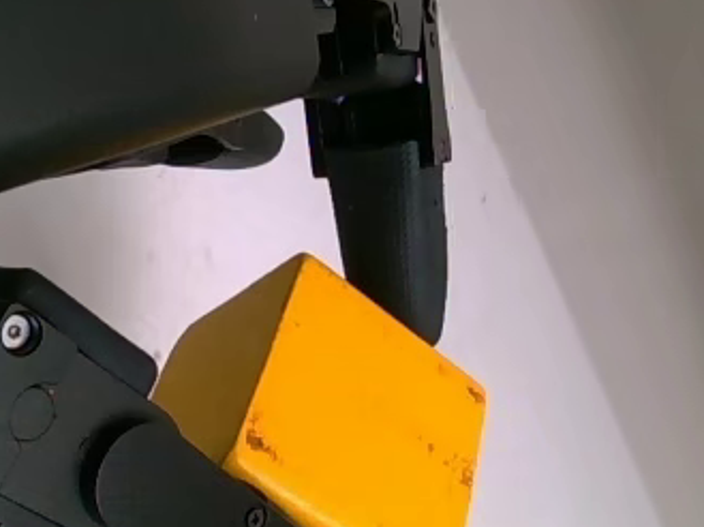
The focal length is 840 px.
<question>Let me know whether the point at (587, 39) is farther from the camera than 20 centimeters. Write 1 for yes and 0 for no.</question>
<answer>1</answer>
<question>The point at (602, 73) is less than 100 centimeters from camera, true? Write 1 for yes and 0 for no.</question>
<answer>1</answer>
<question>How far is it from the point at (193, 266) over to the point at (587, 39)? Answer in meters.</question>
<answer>Approximately 0.336 meters.</answer>
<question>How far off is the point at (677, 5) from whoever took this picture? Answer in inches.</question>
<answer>Around 19.5 inches.</answer>
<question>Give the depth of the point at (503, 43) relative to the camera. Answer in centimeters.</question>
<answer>53.8 centimeters, roughly.</answer>
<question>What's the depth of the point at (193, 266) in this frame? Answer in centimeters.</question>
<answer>28.1 centimeters, roughly.</answer>
